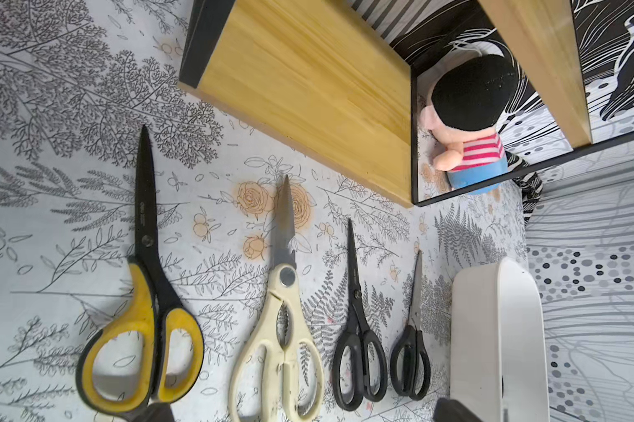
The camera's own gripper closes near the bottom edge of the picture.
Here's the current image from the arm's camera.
from the fingertips, is the scissors @ 283,283 under 20 centimetres away
Answer yes or no. Yes.
